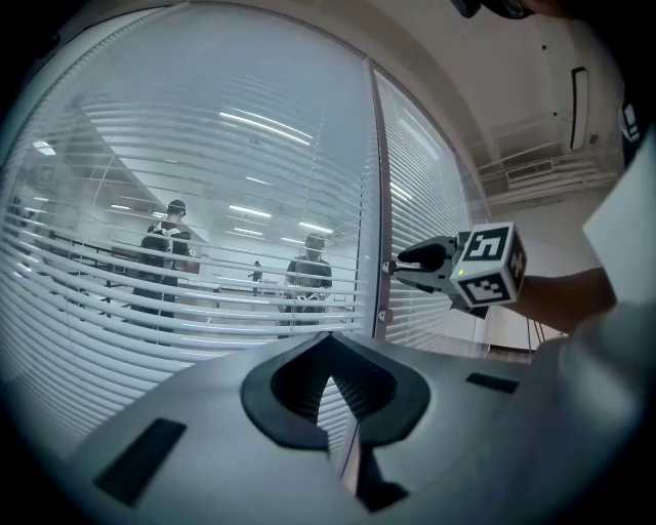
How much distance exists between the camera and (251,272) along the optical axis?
0.656 ft

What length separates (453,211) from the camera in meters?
0.622

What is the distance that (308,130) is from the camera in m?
0.253

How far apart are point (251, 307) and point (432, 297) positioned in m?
0.501

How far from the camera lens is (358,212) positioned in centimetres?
29.9

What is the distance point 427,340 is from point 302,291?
17.68 inches

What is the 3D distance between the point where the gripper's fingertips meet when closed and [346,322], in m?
0.171

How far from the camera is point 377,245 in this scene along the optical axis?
0.309 m

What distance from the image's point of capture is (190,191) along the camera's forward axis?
0.157 metres

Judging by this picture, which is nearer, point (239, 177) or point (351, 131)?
point (239, 177)

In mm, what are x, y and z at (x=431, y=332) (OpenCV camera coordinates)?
(334, 234, 425)

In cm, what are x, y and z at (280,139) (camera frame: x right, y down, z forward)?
(-8.4, -21.3, 22.4)

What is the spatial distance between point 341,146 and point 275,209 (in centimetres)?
21.8

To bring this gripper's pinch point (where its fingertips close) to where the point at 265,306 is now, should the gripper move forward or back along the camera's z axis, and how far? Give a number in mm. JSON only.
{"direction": "forward", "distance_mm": 96}

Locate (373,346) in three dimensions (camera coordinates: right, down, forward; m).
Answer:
(0.025, 0.048, 0.079)

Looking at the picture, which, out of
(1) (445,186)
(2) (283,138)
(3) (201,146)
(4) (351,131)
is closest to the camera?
(3) (201,146)

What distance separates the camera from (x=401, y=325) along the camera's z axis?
34.3 centimetres

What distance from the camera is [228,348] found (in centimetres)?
17.0

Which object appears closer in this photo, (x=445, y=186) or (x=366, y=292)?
(x=366, y=292)

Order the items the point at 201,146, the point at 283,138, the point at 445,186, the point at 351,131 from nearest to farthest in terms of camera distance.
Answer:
the point at 201,146 → the point at 283,138 → the point at 351,131 → the point at 445,186

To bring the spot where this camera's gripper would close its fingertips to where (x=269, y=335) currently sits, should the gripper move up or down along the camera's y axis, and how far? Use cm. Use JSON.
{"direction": "down", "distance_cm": 5.4}

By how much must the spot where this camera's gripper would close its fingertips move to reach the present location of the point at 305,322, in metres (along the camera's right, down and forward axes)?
(-0.044, 0.046, 0.128)

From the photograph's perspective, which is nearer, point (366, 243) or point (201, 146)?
point (201, 146)

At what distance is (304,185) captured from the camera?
0.245 m

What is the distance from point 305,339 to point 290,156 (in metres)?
0.277

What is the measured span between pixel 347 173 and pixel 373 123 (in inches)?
10.02

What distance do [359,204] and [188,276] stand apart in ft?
1.022
